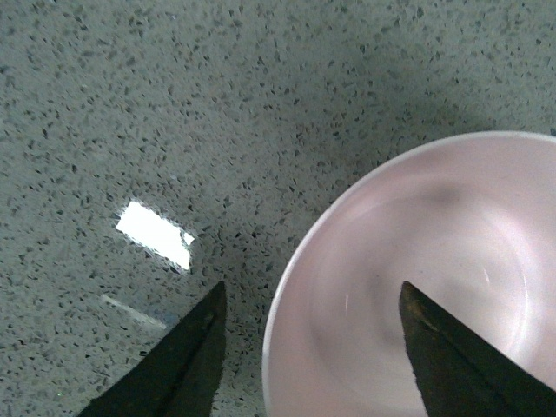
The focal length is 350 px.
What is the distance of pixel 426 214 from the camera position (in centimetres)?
12.6

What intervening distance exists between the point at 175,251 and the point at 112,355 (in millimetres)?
46

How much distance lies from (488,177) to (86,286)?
5.69 inches

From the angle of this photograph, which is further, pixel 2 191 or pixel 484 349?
pixel 2 191

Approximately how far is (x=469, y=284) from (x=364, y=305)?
0.132 feet

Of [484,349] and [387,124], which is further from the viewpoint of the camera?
[387,124]

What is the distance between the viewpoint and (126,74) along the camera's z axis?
12.0cm

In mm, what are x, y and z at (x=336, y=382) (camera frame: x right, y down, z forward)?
(22, 63, 128)

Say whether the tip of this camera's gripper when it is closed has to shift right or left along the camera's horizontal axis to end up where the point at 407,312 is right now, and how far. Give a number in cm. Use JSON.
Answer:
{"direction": "right", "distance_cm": 2.8}

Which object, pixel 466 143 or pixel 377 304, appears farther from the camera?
pixel 377 304

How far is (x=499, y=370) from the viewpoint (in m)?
0.066

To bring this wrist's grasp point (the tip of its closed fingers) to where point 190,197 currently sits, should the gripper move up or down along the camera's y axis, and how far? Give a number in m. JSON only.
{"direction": "up", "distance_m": 0.028}

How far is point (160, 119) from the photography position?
0.398ft

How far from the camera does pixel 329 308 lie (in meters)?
0.127

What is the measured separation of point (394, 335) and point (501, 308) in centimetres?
4.1

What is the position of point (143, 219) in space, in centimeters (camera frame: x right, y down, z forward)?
(-4.8, 0.2, 12.4)

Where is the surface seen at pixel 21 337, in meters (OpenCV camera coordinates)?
(-0.094, 0.046, 0.126)

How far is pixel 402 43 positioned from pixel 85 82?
0.113 metres

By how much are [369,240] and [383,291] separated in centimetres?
2.0

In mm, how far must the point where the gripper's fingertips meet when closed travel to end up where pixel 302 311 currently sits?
26

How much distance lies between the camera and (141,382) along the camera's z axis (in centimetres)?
6.3

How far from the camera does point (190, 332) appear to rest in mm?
77

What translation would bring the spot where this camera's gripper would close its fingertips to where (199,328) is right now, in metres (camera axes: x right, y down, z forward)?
(-0.026, 0.004, -0.023)

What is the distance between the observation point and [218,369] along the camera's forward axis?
9.0 cm

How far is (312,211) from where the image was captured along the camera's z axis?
0.125 m
